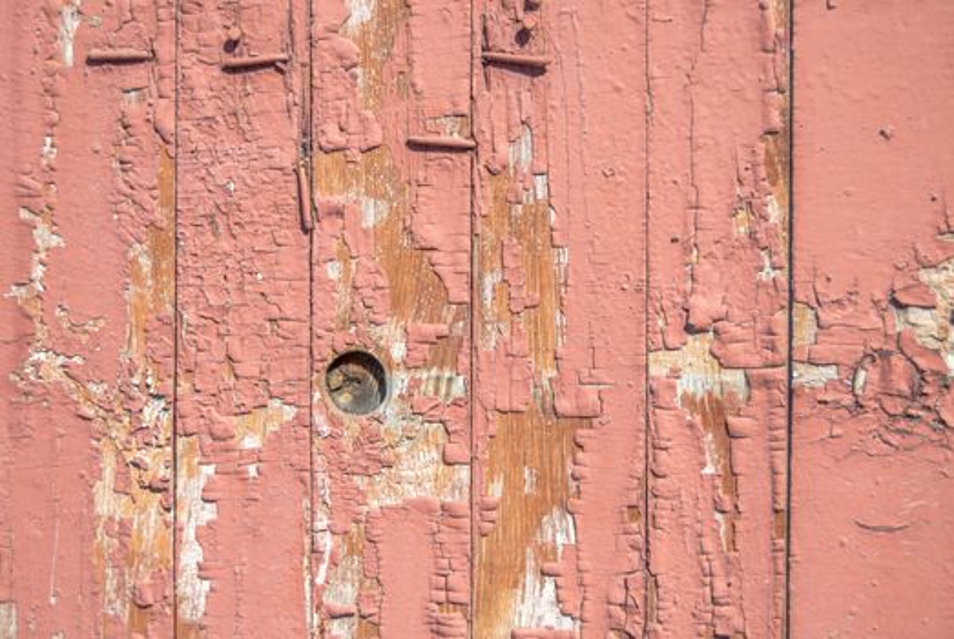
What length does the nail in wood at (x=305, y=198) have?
About 0.043 meters.

